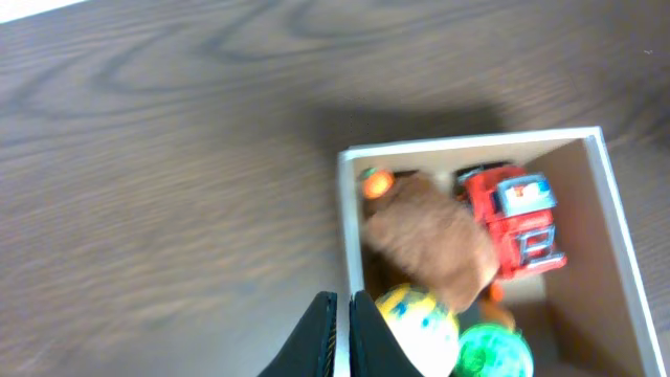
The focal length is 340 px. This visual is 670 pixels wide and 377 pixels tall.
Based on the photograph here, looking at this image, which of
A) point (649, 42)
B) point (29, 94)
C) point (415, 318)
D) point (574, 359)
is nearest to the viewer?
point (415, 318)

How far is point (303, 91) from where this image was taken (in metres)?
0.351

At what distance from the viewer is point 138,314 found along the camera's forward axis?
30.1 cm

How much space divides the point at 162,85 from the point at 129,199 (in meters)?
0.120

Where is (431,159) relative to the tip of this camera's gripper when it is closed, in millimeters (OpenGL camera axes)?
(74, 57, -170)

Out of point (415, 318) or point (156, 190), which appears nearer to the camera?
point (415, 318)

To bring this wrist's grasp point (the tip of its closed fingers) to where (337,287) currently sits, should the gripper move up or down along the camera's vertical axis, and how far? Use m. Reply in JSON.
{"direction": "down", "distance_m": 0.057}

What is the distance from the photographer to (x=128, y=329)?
298mm

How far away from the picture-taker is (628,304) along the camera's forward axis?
8.76 inches

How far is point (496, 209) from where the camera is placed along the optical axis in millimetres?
263

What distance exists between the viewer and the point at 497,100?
0.359m

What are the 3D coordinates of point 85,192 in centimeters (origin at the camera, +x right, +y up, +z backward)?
(-24.2, -0.3, -32.1)

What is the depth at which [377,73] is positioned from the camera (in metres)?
0.359

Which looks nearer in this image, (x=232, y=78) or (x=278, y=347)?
(x=278, y=347)

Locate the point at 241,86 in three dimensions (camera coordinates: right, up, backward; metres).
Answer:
(-0.100, 0.106, -0.349)

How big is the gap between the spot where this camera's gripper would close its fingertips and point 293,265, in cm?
22.7

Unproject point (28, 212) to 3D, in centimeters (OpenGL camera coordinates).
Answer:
(-29.1, -2.1, -31.5)

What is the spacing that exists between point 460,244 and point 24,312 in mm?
377

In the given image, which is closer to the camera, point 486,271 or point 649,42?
point 486,271

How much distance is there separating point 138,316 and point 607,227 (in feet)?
1.249

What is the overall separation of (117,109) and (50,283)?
17.3cm

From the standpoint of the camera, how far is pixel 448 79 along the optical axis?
14.24 inches

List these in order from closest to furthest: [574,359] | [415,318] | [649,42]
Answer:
[415,318] → [574,359] → [649,42]

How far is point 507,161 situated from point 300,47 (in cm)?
23.5

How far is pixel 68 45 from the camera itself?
0.350m

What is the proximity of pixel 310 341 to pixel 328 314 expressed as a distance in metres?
0.012

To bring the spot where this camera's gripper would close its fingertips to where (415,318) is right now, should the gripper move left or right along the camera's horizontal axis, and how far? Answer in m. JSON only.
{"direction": "right", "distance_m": 0.052}
